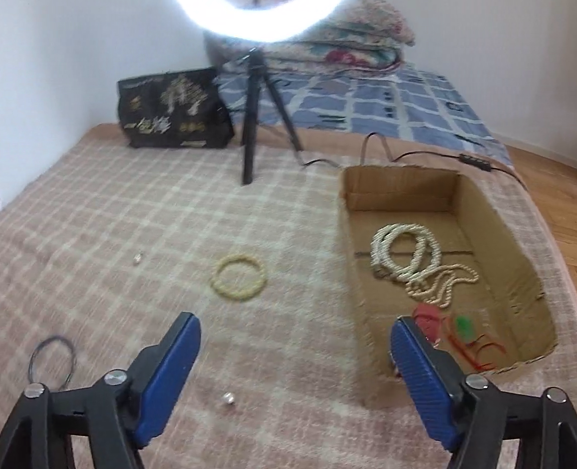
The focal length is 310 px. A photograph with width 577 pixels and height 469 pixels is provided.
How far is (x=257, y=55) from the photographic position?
39.2 cm

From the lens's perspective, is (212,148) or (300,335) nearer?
(300,335)

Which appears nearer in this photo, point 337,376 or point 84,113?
point 337,376

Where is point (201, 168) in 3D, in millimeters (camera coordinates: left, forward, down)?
(142, 483, -107)

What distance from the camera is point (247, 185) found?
0.439m

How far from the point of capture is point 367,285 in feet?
0.970

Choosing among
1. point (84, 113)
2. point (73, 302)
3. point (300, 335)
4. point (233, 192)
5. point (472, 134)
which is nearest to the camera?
point (300, 335)

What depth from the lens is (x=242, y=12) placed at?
33.8 cm

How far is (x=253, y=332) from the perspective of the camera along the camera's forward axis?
0.261 metres

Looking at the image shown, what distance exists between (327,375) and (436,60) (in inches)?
64.02

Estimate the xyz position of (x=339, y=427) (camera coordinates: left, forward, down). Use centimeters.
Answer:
(-3.8, 19.6, 14.5)

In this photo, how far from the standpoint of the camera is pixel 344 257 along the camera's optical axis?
327mm

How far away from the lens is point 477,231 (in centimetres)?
31.4

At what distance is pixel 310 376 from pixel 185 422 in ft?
0.352

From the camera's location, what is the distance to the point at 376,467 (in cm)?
16.7

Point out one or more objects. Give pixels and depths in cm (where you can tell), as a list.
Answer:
- silver bead (229,399): 21.3 cm
- pearl necklaces (416,257)
- blue bangle (53,359)
- cream bracelet (239,278)
- box (356,287): 23.2 cm

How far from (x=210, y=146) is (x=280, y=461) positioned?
502 millimetres

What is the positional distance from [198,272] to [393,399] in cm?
22.6
